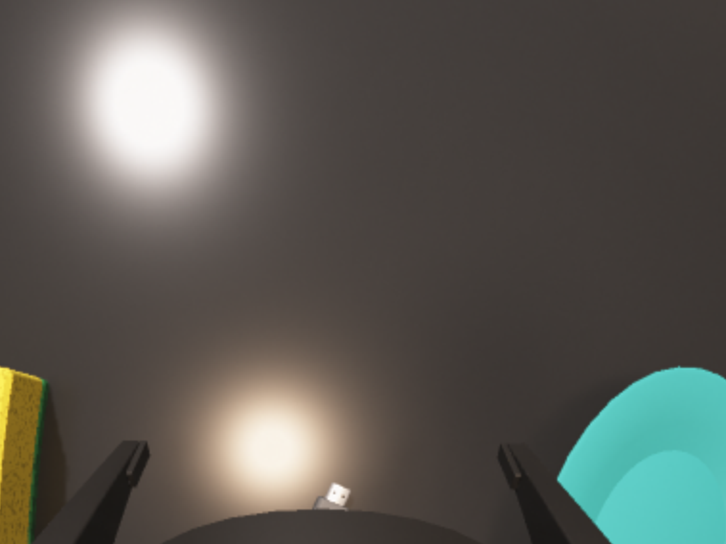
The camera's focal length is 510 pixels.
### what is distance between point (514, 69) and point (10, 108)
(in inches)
10.8

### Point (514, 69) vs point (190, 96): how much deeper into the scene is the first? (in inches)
1.8

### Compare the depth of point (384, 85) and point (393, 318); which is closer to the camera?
point (393, 318)

